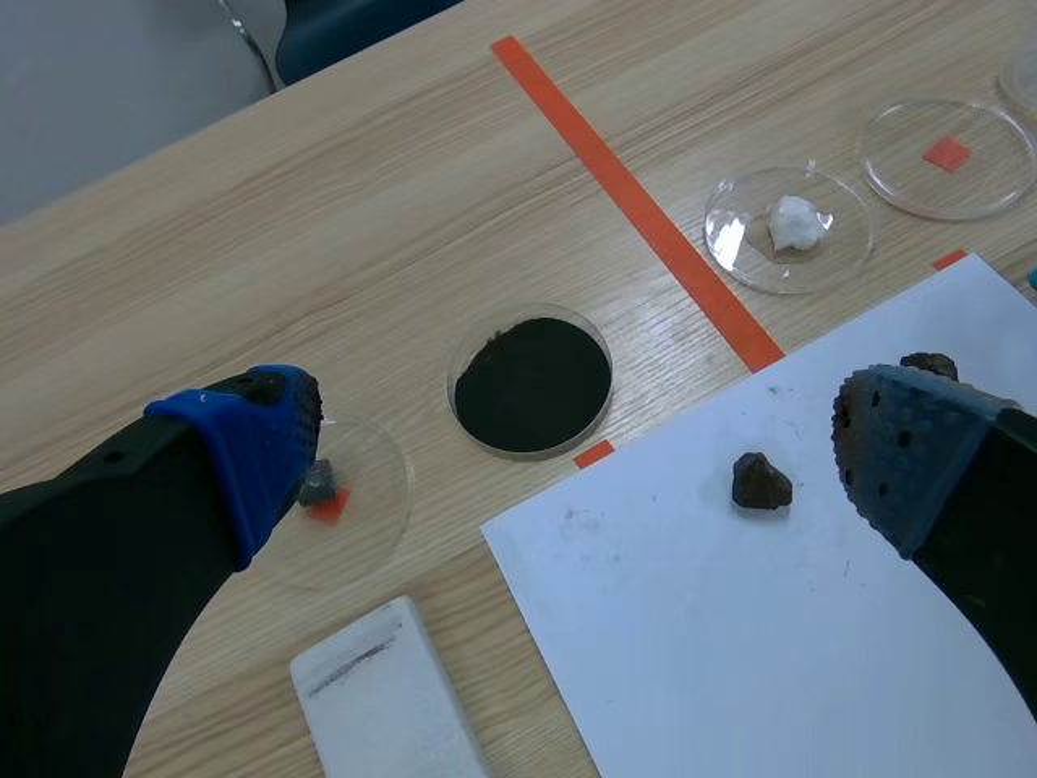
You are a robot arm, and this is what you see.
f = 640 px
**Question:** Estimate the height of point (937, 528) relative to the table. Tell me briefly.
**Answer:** Its height is 20.5cm.

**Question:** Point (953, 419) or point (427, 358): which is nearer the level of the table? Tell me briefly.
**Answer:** It's point (427, 358).

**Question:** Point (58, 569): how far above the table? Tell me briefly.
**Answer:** It's 24.6cm up.

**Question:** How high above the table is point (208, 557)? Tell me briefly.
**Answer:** Its height is 22.3cm.

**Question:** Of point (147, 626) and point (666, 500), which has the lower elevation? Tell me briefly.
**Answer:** It's point (666, 500).

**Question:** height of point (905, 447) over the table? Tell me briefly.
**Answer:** Its height is 20.7cm.

